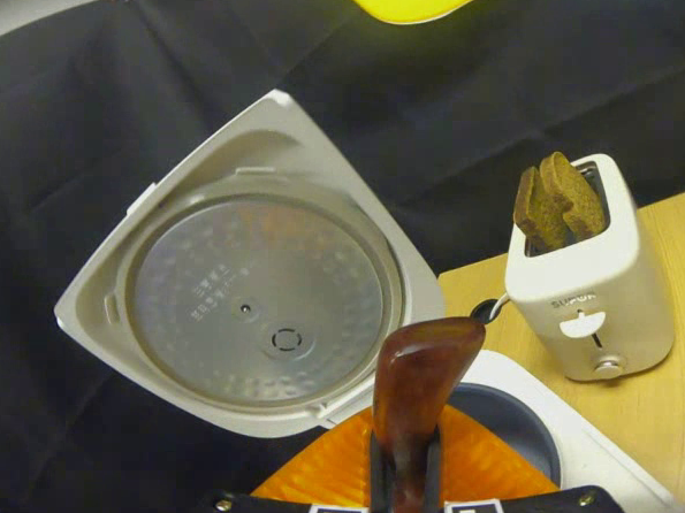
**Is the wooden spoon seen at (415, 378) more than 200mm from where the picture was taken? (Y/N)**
N

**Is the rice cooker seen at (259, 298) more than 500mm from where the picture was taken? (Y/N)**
N

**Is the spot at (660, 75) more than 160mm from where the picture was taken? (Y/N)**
Y

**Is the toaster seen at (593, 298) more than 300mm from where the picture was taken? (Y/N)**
N

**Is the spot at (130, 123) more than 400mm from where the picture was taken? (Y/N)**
Y

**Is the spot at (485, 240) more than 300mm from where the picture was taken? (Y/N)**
Y

